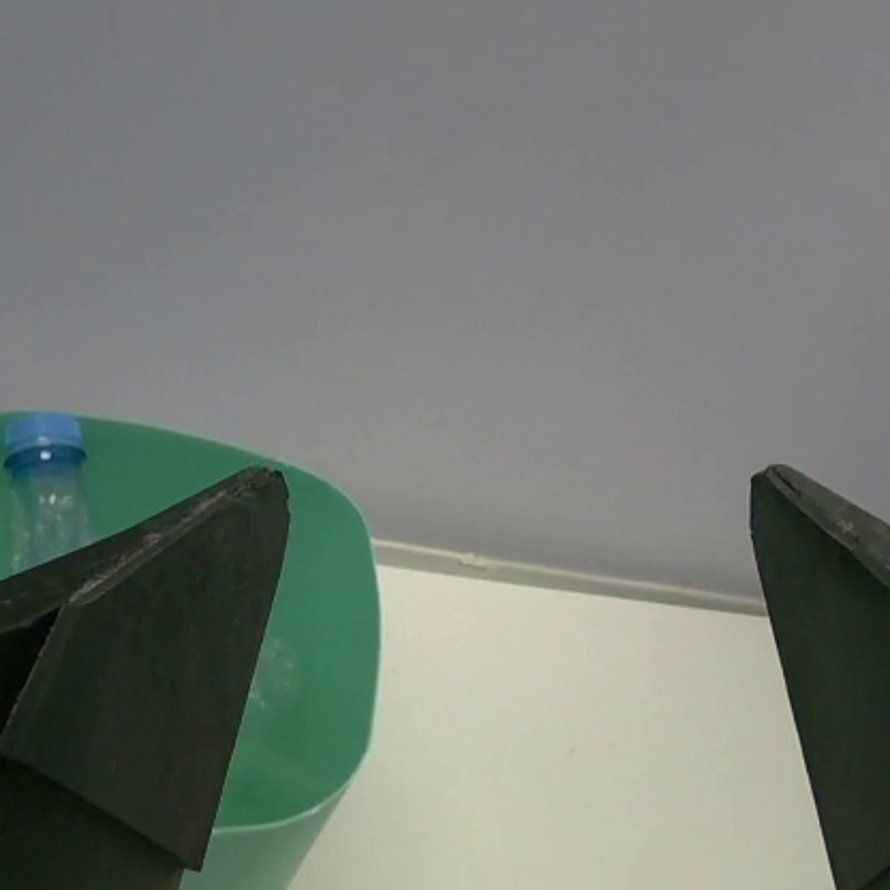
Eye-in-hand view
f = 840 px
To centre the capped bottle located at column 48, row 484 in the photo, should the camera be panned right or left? Left
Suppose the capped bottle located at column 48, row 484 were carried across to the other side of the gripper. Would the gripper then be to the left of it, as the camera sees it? Yes
